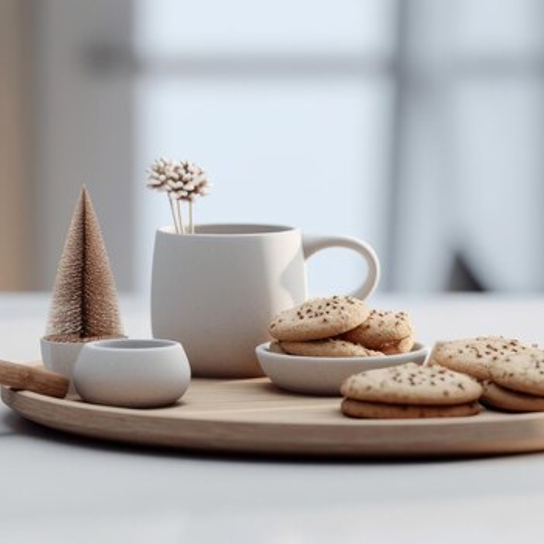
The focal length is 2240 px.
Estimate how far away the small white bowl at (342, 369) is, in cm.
121.7
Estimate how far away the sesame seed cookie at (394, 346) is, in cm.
124.4
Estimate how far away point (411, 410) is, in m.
1.125
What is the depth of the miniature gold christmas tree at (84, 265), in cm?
125.4
